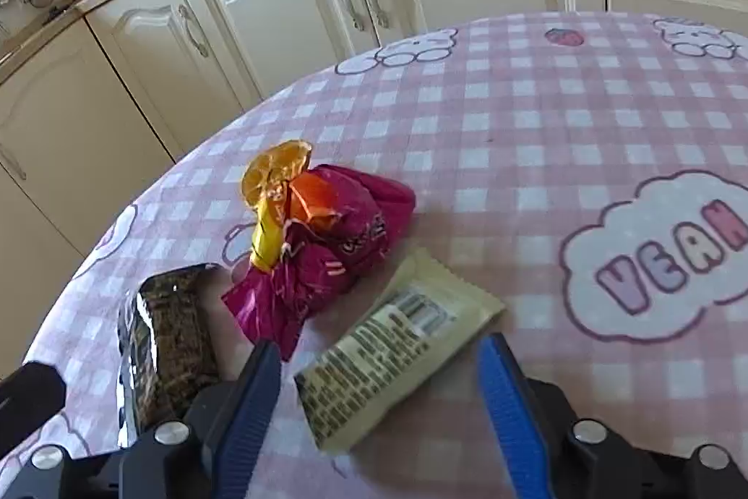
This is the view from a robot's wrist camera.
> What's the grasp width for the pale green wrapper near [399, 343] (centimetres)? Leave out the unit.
2.7
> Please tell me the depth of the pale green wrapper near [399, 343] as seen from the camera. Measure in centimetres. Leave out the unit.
12.6
